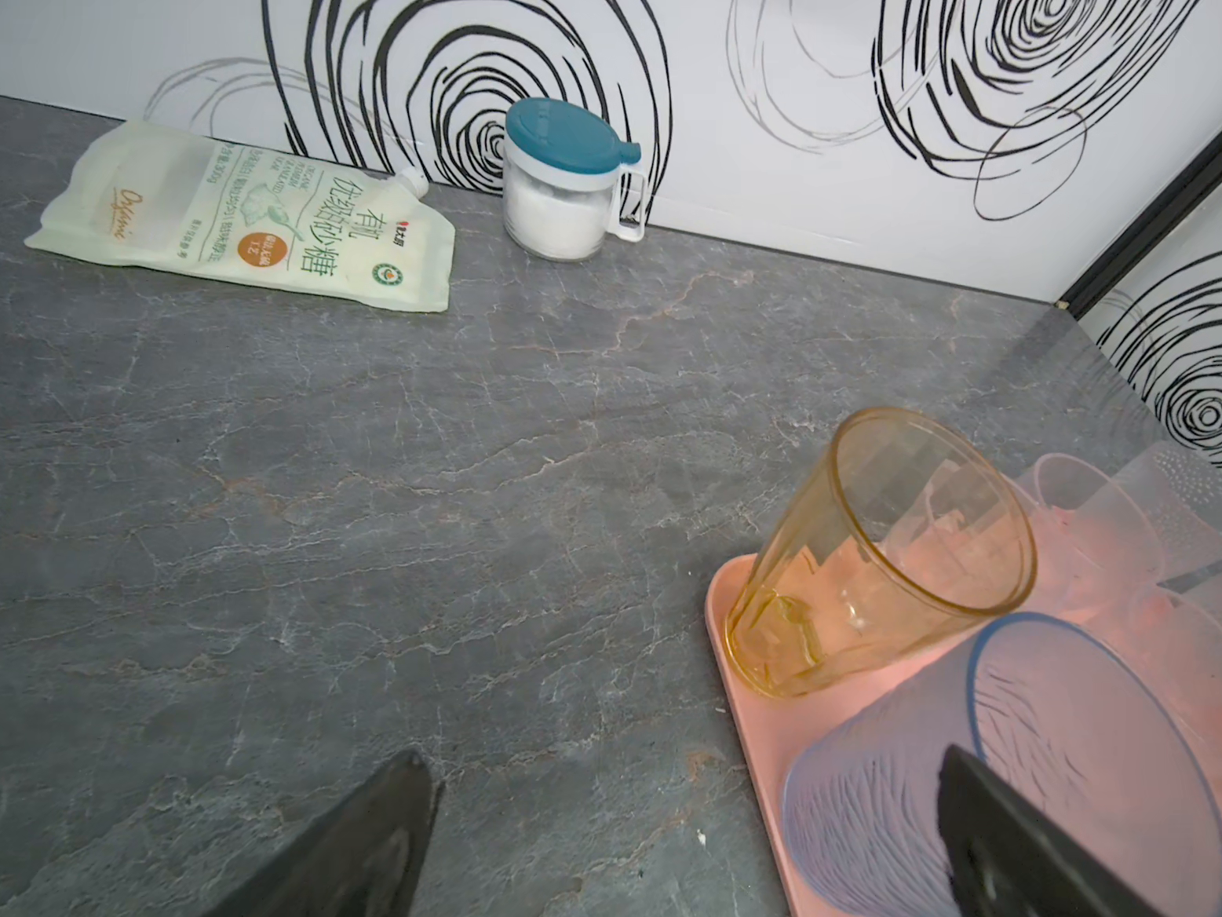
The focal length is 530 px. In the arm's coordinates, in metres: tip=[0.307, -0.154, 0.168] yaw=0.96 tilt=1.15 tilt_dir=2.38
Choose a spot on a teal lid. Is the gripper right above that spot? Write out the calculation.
Teal lid: pixel (557, 133)
Spot straight below the gripper: (554, 857)
Gap right in the picture ≈ -0.065 m
Gap up in the picture ≈ 0.398 m
Picture right, in the arm's axes = (cos(yaw), sin(yaw)) = (cos(0.96), sin(0.96)) = (0.574, 0.819)
Picture up, in the arm's axes = (-sin(yaw), cos(yaw)) = (-0.819, 0.574)
Move = gap right × picture right + gap up × picture up = -0.065 × (0.574, 0.819) + 0.398 × (-0.819, 0.574) = (-0.363, 0.175) m
New position = tip + move = (0.307, -0.154) + (-0.363, 0.175) = (-0.056, 0.021) m
Length of the move = √((-0.363)² + 0.175²) = 0.403 m
Lined up (within 0.02 m)? 0.403 ≥ 0.02, so no
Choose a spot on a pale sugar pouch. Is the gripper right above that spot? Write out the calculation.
Pale sugar pouch: pixel (175, 201)
Spot straight below the gripper: (554, 857)
Gap right in the picture ≈ -0.277 m
Gap up in the picture ≈ 0.312 m
Picture right, in the arm's axes = (cos(yaw), sin(yaw)) = (cos(0.96), sin(0.96)) = (0.574, 0.819)
Picture up, in the arm's axes = (-sin(yaw), cos(yaw)) = (-0.819, 0.574)
Move = gap right × picture right + gap up × picture up = -0.277 × (0.574, 0.819) + 0.312 × (-0.819, 0.574) = (-0.415, -0.048) m
New position = tip + move = (0.307, -0.154) + (-0.415, -0.048) = (-0.108, -0.202) m
Length of the move = √((-0.415)² + (-0.048)²) = 0.418 m
Lined up (within 0.02 m)? 0.418 ≥ 0.02, so no
